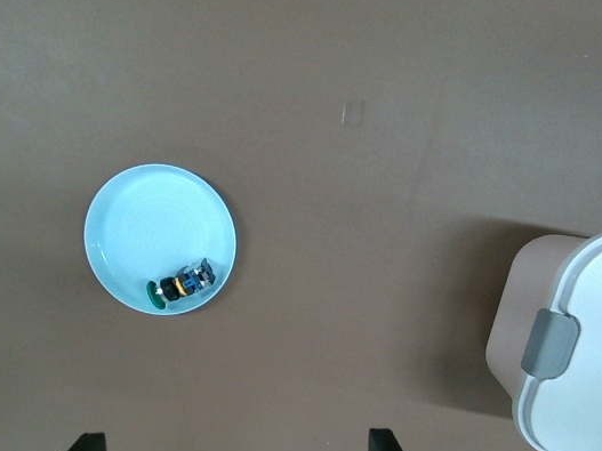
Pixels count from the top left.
Without moving the box @ (x=585, y=371), would the gripper need to be moved left to get in line with it? Yes or no?
No.
To bring the plate @ (x=146, y=228) to the box @ (x=585, y=371), should the robot move it toward the left or the right side of the image?
Right.
Relative to the photo, should the box @ (x=585, y=371) be pushed down or up so it arrives at the plate @ (x=146, y=228)?
Up.
